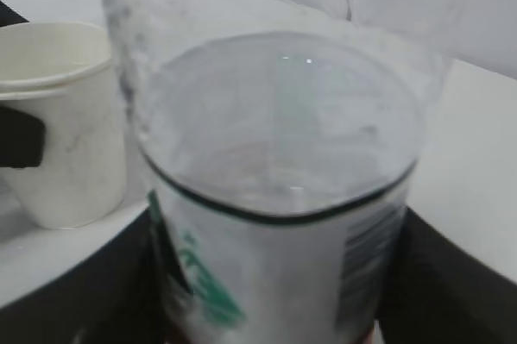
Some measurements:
Q: In the left-right direction, how far is the cup at (58, 80) from the fingers in centimetres? Answer in JSON. Use signs: + is right.
A: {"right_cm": -8.7}
Q: Looking at the wrist feed, should the fingers be moved up or down to point at the cup at (58, 80)? Answer in JSON.
A: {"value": "up"}
Q: 4 cm forward along the gripper axis — would that still leave it short of the cup at (58, 80)? Answer in JSON.
A: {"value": true}
